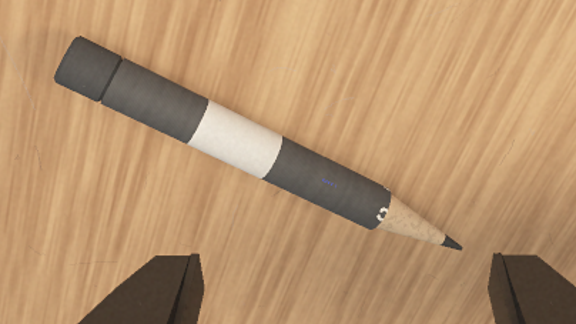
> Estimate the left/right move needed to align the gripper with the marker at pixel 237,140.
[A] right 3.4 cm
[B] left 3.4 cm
[B]
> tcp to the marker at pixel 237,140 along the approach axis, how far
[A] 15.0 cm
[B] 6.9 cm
[B]
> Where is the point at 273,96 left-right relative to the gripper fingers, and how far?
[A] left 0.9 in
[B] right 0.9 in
[A]
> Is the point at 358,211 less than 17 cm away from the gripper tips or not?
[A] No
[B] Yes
[B]
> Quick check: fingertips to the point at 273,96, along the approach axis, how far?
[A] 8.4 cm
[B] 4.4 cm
[A]
